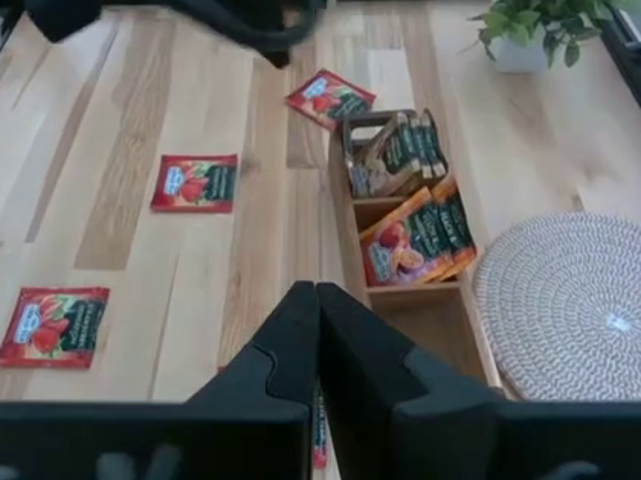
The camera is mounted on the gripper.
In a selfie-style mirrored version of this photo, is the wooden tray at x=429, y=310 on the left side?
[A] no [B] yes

[B] yes

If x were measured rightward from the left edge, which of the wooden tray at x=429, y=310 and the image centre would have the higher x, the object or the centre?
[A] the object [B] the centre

[A] the object

